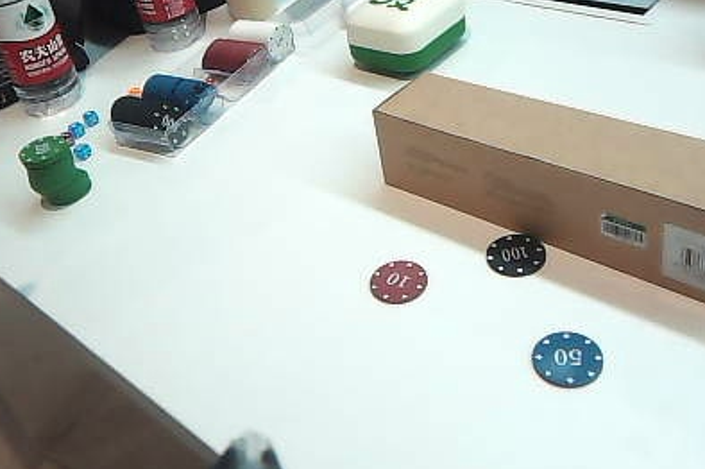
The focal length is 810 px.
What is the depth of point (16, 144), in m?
0.81
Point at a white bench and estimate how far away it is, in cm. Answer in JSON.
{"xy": [281, 299], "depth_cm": 54.7}
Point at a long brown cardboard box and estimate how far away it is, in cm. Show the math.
Location: (602, 192)
Opposite edges: (585, 259), (619, 120)
Span in pixels = sqrt((619 - 585)**2 + (259 - 120)**2) = 143 px
True span ~ 9.2 cm
Distance from the camera = focal length * true span / span in pixels = 810 * 9.2 / 143 = 52.1 cm
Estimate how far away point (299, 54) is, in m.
0.85
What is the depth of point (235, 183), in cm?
67.3
